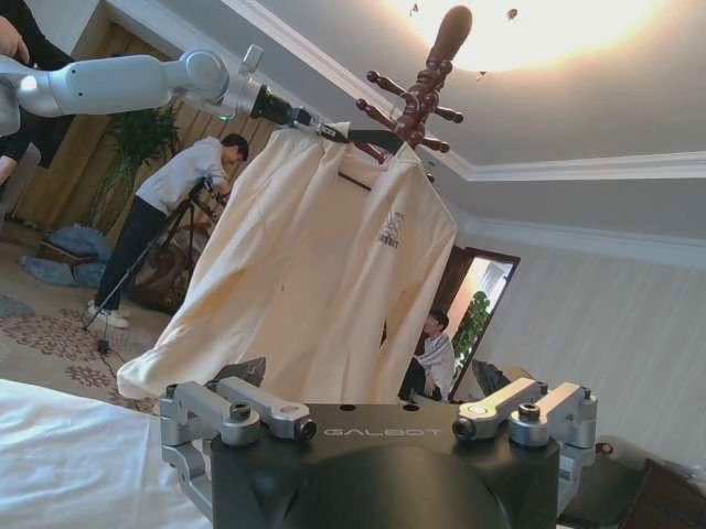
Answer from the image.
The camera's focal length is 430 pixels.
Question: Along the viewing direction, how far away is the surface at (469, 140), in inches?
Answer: 154.2 inches.

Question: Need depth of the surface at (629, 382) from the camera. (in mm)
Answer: 3338 millimeters.

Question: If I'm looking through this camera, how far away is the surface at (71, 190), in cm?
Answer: 449.9 centimeters.

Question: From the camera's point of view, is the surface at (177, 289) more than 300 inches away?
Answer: No.

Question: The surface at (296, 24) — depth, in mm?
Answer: 3415 millimeters.

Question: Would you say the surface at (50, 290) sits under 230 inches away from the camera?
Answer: Yes.

